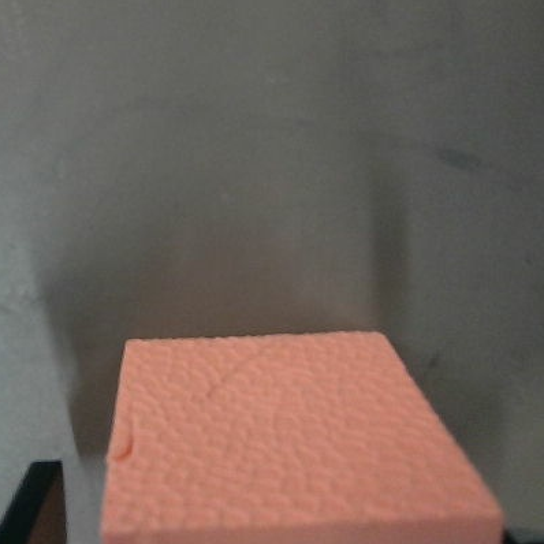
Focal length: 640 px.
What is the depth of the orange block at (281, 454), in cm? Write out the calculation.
Real span ≈ 5.9 cm
Endpoints: (110, 454), (464, 454)
Span in the image = 464 - 110 = 354 px
Depth = focal length * real span / span in the image = 640 * 5.9 / 354 = 10.7 cm
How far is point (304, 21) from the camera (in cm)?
12.6
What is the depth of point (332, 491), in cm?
9.9
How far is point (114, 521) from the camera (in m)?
0.095
